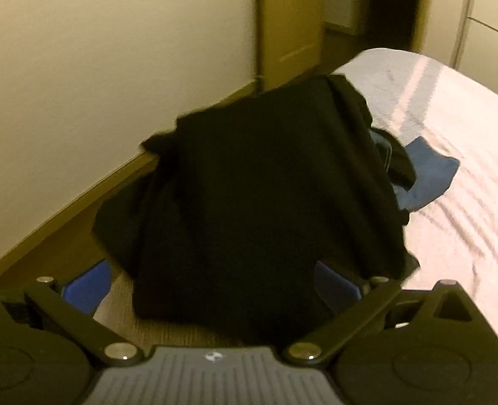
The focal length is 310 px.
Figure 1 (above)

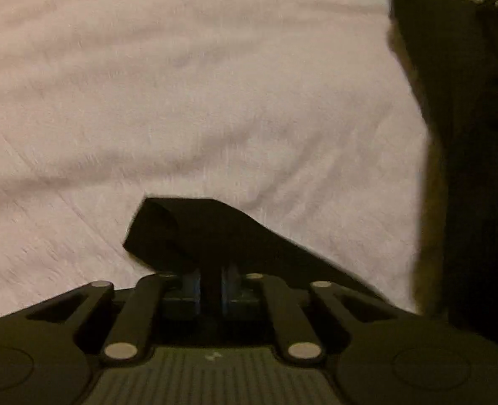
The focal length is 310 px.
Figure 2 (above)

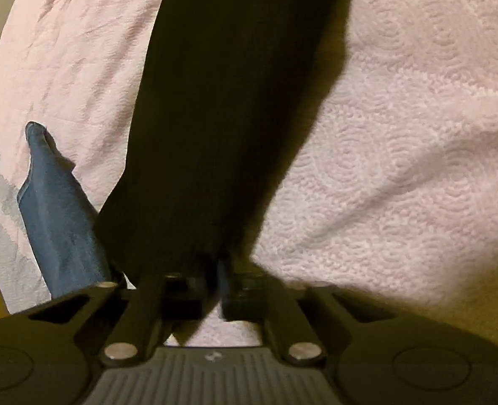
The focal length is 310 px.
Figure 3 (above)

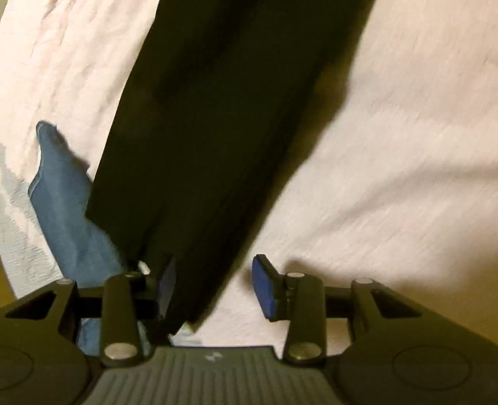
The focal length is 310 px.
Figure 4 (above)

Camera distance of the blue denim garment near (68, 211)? 324 mm
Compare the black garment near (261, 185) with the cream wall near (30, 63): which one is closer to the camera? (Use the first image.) the black garment
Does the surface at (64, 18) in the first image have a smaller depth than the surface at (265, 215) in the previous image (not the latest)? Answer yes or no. no
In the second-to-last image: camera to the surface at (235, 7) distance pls 152 mm
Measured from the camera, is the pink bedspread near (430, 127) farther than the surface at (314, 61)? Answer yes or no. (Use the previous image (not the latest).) no
